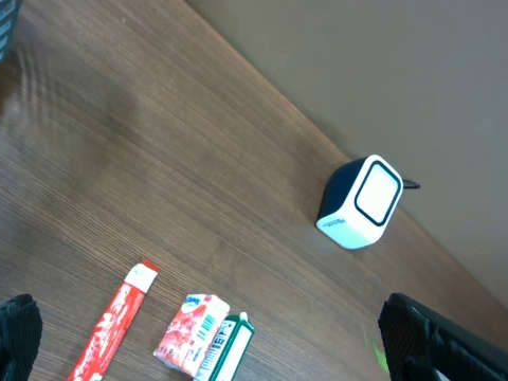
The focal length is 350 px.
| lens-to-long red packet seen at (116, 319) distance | 13.1 inches. |
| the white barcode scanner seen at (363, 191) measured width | 4.0 inches. |
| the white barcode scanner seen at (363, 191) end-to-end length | 5.6 inches. |
